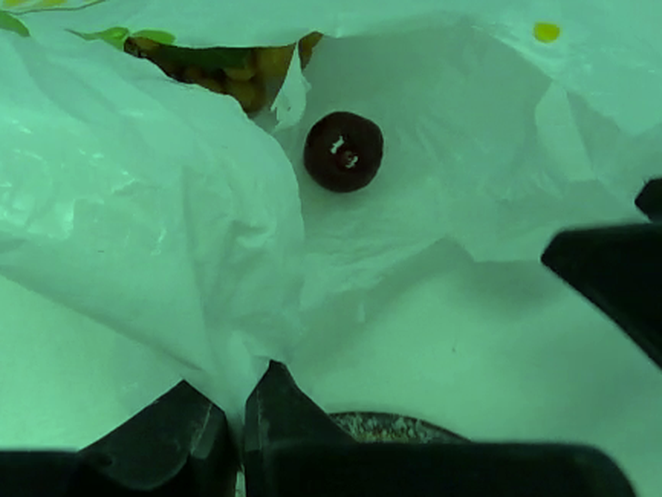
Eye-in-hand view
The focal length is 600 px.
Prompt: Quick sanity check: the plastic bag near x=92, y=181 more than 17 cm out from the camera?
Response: nope

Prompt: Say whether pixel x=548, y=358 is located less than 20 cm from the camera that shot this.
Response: nope

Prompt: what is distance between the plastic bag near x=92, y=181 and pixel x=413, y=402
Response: Estimated: 31.4 cm.

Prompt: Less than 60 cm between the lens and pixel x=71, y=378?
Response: yep

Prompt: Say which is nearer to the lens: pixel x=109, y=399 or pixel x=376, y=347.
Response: Pixel x=109, y=399 is the nearer one.

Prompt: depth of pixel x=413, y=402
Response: I'd estimate 38.7 cm.

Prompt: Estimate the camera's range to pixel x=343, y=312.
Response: Close to 40.1 cm.

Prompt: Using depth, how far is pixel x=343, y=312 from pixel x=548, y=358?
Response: I'd say 14.6 cm.

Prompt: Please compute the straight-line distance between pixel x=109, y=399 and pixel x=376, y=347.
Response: I get 17.3 cm.

